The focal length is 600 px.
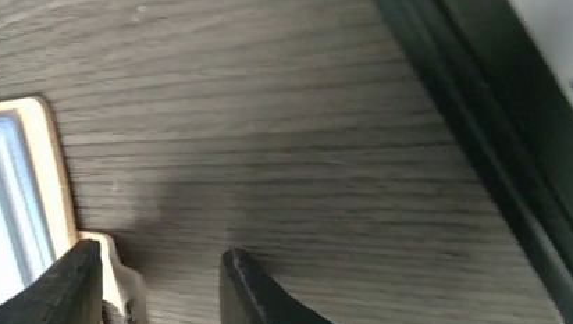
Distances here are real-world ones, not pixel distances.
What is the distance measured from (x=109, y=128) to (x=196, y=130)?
28 mm

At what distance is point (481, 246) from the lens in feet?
0.41

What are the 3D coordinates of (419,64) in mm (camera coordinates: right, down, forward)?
(19, -15, 97)

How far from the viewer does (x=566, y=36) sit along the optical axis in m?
0.09

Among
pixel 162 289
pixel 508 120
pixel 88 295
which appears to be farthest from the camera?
pixel 162 289

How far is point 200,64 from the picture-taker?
0.14m

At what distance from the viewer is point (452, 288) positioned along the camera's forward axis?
5.10 inches

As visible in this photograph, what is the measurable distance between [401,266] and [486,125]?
4.6 centimetres

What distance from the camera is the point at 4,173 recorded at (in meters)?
0.17

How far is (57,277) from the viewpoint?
0.11m

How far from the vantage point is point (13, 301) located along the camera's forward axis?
95 mm

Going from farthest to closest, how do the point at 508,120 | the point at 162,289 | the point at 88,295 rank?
the point at 162,289 → the point at 88,295 → the point at 508,120

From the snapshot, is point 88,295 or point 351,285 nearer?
point 88,295

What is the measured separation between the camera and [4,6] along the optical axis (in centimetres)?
15.6

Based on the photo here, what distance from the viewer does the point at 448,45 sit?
0.09m

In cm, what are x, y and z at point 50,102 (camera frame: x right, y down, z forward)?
(-6.6, -1.7, 16.0)

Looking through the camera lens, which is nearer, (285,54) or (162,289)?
(285,54)

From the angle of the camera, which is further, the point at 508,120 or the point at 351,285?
the point at 351,285

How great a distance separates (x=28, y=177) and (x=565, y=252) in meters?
0.14

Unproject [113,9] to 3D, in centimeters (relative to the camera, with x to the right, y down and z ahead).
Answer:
(-4.2, -3.7, 14.1)

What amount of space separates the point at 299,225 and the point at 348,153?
0.85 inches

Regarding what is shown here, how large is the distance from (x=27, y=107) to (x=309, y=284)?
9.2cm
